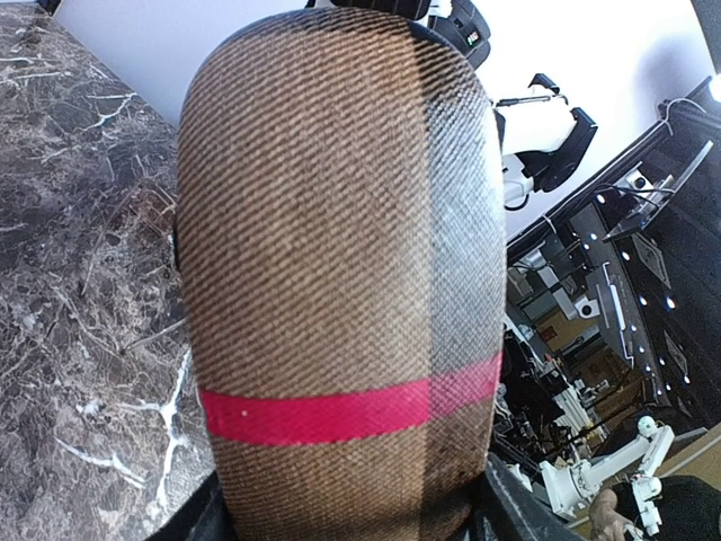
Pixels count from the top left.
Need depth of the point at [331, 478] from the camera. (in millimetres) No need to be exact. Reply in plain English.
It's roughly 60mm from the lens.
Estimate the distance between the camera and the point at [437, 399]. (in millimetres) No need to be exact. Reply in plain English.
The point at [437, 399] sits about 65mm away.
Find the distance between the point at [385, 454] and the camera. (in millimetres) No need to be exact. Reply in plain English.
Looks like 62mm.
